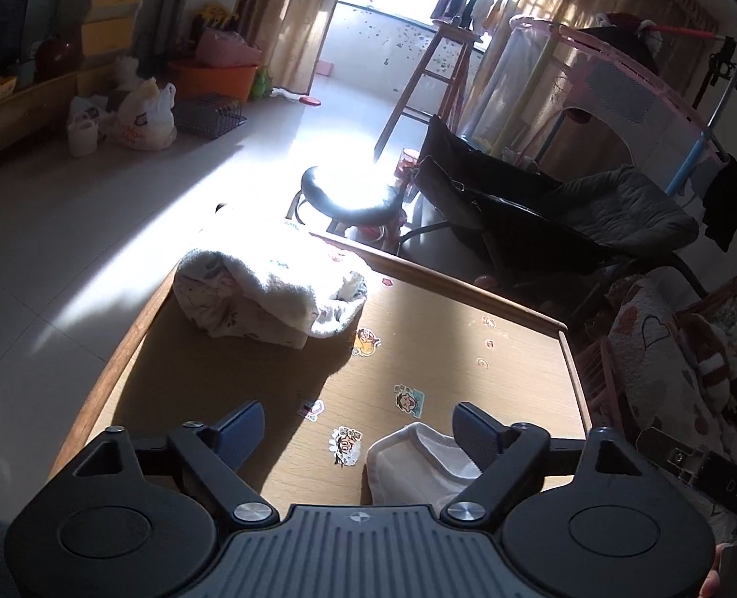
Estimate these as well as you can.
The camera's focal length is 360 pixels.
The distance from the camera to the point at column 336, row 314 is 12.4 inches.
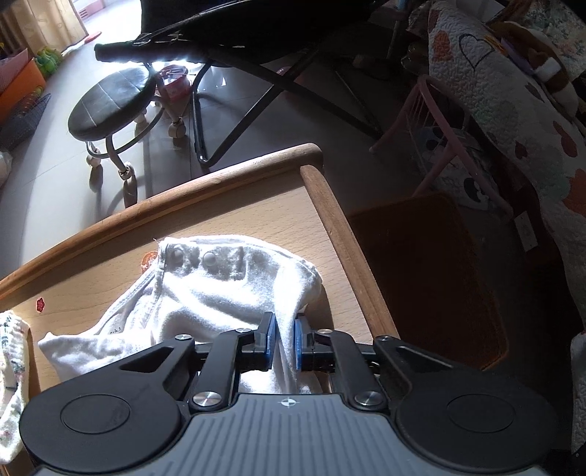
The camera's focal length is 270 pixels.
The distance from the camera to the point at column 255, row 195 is 7.9 inches.
